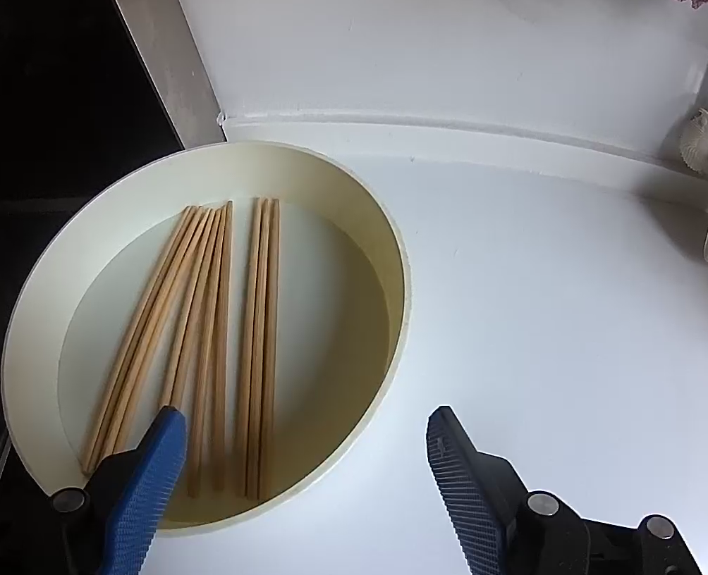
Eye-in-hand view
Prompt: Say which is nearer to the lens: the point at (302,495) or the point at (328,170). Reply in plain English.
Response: Weighing the point at (302,495) against the point at (328,170) for camera distance, the nearer is the point at (302,495).

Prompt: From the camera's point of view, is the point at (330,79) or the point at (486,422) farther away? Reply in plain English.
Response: Looking at the point at (486,422) and the point at (330,79), the one further back is the point at (330,79).

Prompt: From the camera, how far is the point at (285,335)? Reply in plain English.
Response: From where the picture was taken, the point at (285,335) is about 11.2 inches away.

